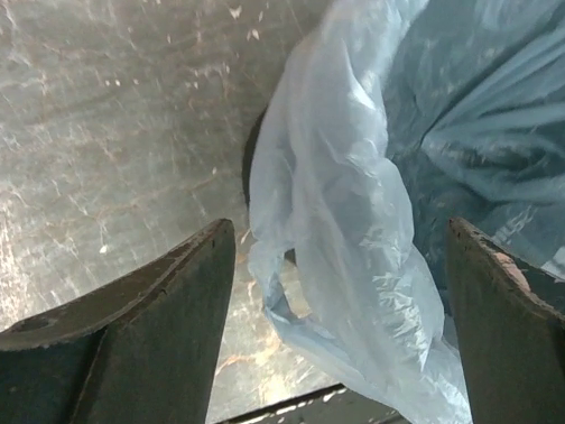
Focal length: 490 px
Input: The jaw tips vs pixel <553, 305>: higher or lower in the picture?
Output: higher
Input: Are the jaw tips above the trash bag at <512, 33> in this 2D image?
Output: no
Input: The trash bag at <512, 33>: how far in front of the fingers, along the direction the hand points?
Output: 0.167 meters
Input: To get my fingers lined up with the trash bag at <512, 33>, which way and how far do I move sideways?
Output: 0.105 meters right
